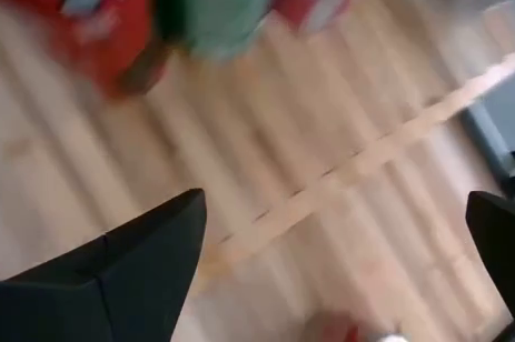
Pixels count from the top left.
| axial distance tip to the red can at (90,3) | 0.037 meters. |
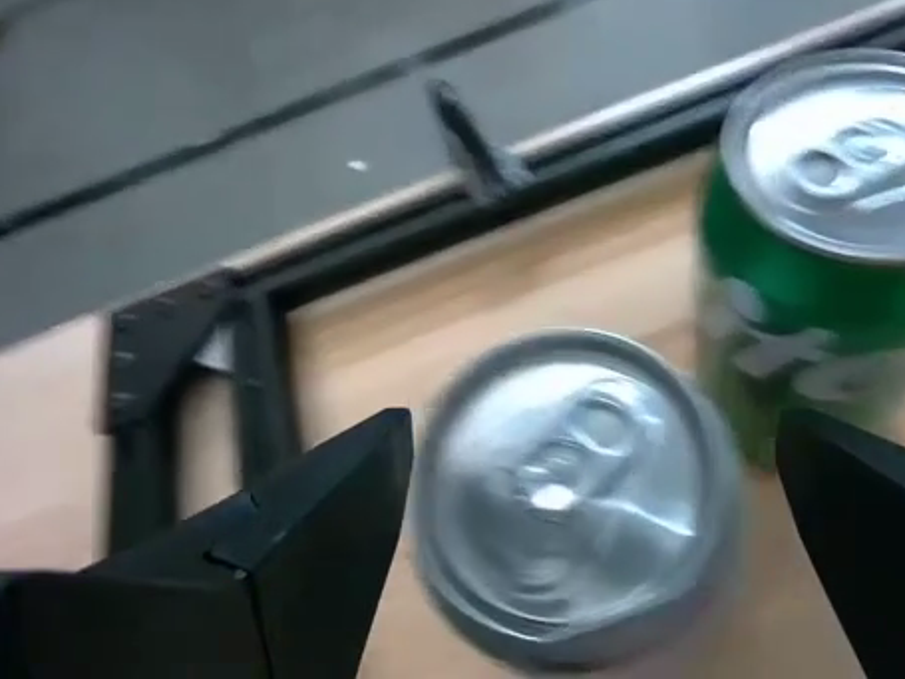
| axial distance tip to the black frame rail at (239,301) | 0.163 meters. |
